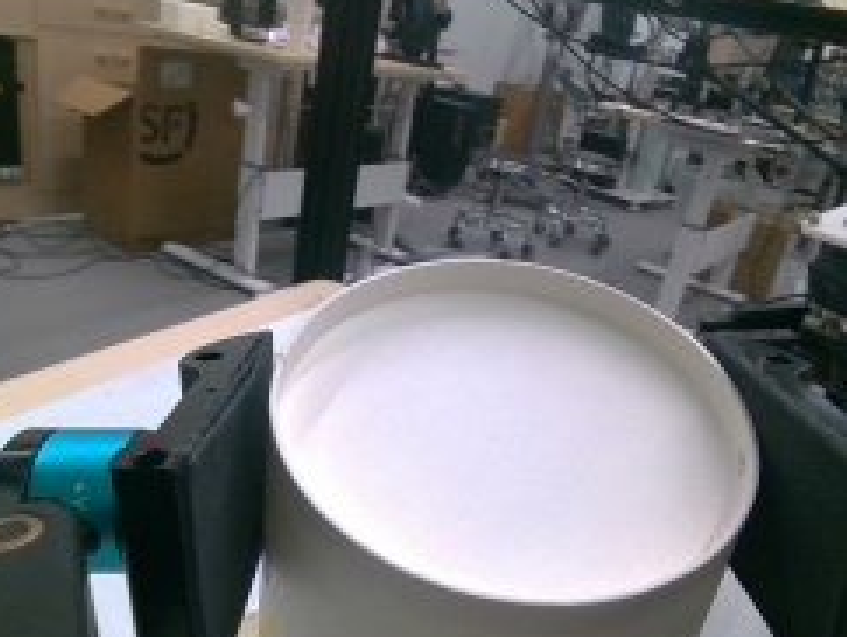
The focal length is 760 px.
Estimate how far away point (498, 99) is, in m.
4.69
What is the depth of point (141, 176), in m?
2.53
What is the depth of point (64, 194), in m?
2.84
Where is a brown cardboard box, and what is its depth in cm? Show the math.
Pixel: (162, 162)
Endpoints: (150, 47), (150, 246)
Apparent size = 246 - 47 = 199 px
Physical size ≈ 65.0 cm
Distance = focal length × physical size / apparent size = 760 × 65.0 / 199 = 248.2 cm
